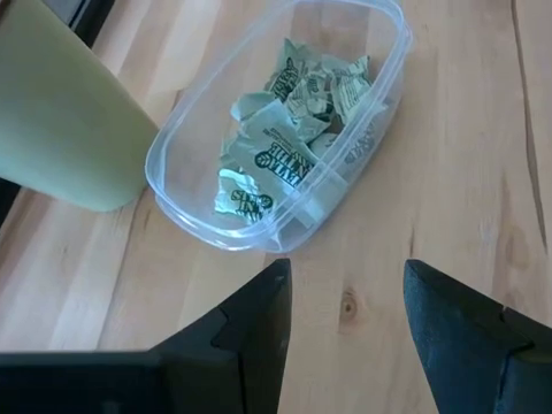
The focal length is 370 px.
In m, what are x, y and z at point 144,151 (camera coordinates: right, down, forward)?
(-0.084, -0.036, 0.251)

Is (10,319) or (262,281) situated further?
(10,319)

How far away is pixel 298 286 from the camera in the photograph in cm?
18.3

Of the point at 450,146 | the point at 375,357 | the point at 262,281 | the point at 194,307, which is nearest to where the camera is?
the point at 262,281

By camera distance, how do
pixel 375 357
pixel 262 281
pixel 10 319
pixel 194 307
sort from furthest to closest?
pixel 10 319, pixel 194 307, pixel 375 357, pixel 262 281

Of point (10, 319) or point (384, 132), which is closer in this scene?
point (384, 132)

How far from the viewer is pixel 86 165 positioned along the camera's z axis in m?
0.222

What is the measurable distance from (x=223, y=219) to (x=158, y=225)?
51 mm

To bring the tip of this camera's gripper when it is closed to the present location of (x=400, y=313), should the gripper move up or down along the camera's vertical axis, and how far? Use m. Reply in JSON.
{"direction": "down", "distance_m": 0.027}

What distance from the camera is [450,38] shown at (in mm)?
211

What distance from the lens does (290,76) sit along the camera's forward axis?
223mm

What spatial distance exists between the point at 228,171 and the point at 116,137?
0.072 metres

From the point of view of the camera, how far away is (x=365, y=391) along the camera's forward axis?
150 mm

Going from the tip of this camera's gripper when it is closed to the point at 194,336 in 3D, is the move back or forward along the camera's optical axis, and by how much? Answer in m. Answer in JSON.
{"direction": "back", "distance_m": 0.043}

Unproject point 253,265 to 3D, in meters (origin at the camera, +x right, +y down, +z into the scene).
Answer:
(-0.011, 0.031, 0.199)

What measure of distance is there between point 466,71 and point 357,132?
9.3cm

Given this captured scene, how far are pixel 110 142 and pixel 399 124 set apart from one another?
16.6 centimetres

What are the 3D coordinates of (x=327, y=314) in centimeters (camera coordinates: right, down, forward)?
(2.4, 5.0, 17.1)

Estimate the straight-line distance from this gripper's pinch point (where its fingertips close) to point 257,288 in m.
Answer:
0.034

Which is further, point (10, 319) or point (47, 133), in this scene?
point (10, 319)

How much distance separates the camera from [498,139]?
17.3cm

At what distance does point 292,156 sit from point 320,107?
41 millimetres

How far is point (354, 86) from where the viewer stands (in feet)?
0.652

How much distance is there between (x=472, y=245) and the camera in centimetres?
15.7

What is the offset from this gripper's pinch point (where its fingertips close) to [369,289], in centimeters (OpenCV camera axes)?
(2.2, 1.8, 6.0)

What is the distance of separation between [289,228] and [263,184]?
0.025m

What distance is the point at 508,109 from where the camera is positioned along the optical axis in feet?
0.580
